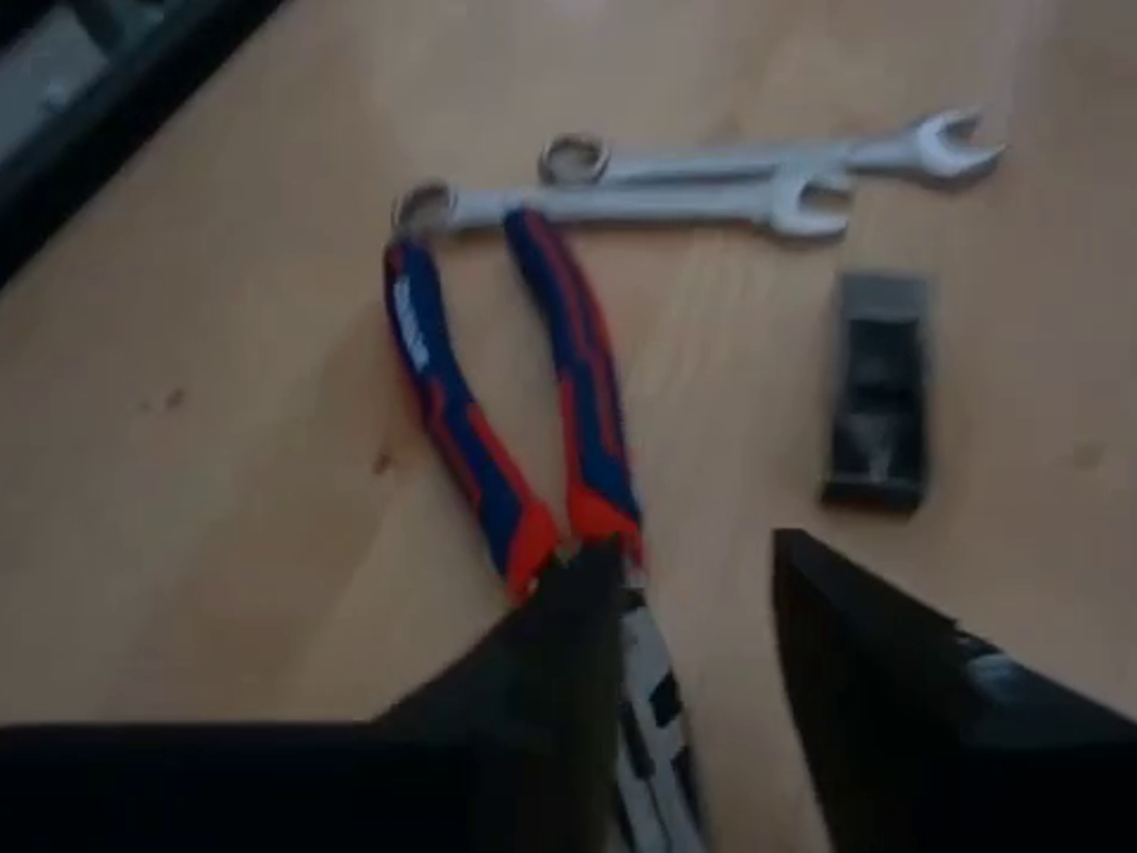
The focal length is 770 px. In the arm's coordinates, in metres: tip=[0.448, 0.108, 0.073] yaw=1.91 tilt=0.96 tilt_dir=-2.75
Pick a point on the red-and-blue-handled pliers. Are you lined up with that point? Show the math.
Red-and-blue-handled pliers: at (652, 771)
Where the gripper would land, going straight down: (696, 702)
Offset right in the picture ≈ -0.010 m
Offset up in the picture ≈ -0.016 m
Picture right, in the arm's axes = (cos(yaw), sin(yaw)) = (cos(1.91), sin(1.91)) = (-0.333, 0.943)
Picture up, in the arm's axes = (-sin(yaw), cos(yaw)) = (-0.943, -0.333)
Move = offset right × picture right + offset up × picture up = -0.010 × (-0.333, 0.943) + (-0.016) × (-0.943, -0.333) = (0.018, -0.004) m
Goal = tip + move = (0.448, 0.108) + (0.018, -0.004) = (0.466, 0.104) m
Distance to move = √(0.018² + (-0.004)²) = 0.018 m
Lined up (within 0.02 m)? 0.018 < 0.02, so yes
